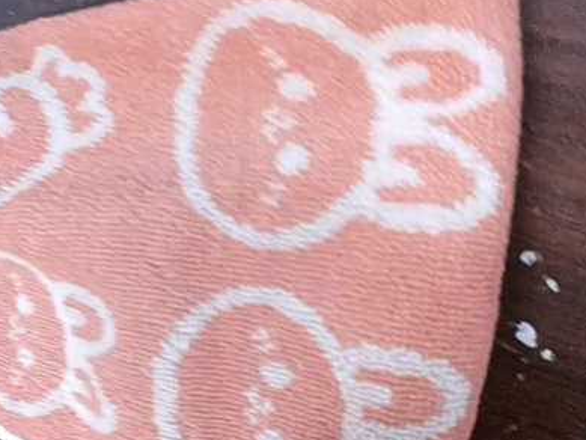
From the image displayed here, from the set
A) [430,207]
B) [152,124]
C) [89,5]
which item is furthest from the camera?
[89,5]

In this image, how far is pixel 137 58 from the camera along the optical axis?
0.11 metres

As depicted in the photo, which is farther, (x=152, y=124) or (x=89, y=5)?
(x=89, y=5)

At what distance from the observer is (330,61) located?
95mm

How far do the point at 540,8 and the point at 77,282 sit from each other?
0.12 meters

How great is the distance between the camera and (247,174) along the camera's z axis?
10.1 centimetres

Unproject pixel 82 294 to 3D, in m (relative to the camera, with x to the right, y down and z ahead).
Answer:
(-0.051, 0.017, 0.115)

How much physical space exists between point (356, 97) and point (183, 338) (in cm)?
6.1

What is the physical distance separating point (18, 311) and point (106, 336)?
0.109 feet

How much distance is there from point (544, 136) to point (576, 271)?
2.7cm

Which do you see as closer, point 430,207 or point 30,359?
point 430,207

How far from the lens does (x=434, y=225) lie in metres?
0.09

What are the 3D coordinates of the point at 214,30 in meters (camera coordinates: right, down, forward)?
(-0.016, -0.040, 0.103)

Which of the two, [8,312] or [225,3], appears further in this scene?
[8,312]

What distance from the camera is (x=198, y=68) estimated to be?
0.344ft

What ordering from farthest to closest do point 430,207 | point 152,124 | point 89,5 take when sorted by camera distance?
point 89,5 > point 152,124 > point 430,207

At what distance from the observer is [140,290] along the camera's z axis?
109 mm

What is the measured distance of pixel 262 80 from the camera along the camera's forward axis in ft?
0.33

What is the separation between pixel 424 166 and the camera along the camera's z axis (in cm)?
8.9

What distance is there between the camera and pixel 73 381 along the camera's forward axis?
11.8cm

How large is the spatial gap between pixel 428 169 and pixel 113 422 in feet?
0.31

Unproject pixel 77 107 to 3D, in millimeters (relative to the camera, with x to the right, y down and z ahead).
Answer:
(-52, -28, 116)

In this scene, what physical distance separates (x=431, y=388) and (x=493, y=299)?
0.065 feet
